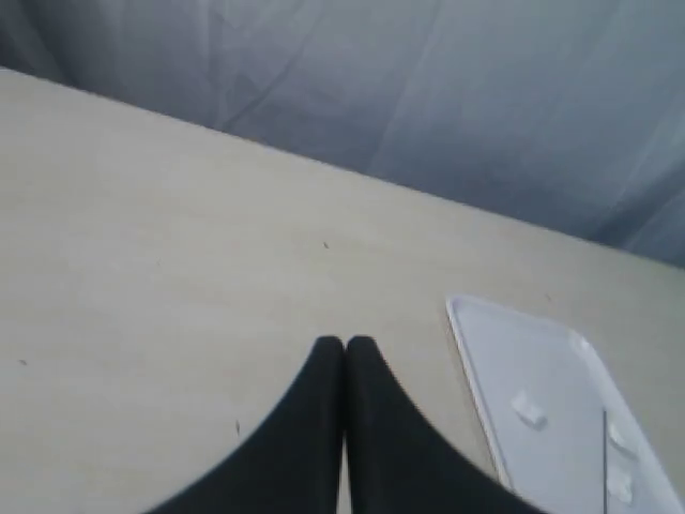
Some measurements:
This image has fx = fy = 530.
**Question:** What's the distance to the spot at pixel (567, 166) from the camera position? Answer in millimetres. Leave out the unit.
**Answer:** 927

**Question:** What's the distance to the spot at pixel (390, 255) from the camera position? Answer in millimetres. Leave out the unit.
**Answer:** 609

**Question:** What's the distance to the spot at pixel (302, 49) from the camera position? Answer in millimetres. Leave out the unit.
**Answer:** 754

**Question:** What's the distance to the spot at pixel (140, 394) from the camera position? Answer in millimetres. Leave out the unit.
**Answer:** 348

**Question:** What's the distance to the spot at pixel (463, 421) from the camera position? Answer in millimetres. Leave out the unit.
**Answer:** 455

